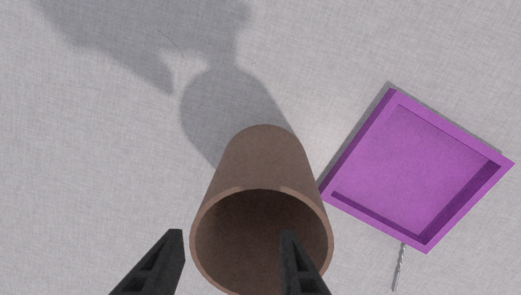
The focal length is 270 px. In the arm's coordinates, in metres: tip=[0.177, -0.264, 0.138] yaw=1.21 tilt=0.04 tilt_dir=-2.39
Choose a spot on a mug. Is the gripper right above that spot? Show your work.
Mug: at (258, 216)
Where the gripper would land: (250, 149)
Error right in the image ~ 0.009 m
Error up in the image ~ -0.050 m
Image right, in the arm's axes = (cos(yaw), sin(yaw)) = (cos(1.21), sin(1.21)) = (0.353, 0.936)
Image up, in the arm's axes = (-sin(yaw), cos(yaw)) = (-0.936, 0.353)
Move = error right * image right + error up * image up = 0.009 * (0.353, 0.936) + (-0.050) * (-0.936, 0.353) = (0.050, -0.009) m
Target = tip + move = (0.177, -0.264) + (0.050, -0.009) = (0.227, -0.273) m
Distance to move = sqrt(0.050**2 + (-0.009)**2) = 0.051 m
Lined up (within 0.02 m)? 0.051 >= 0.02, so no
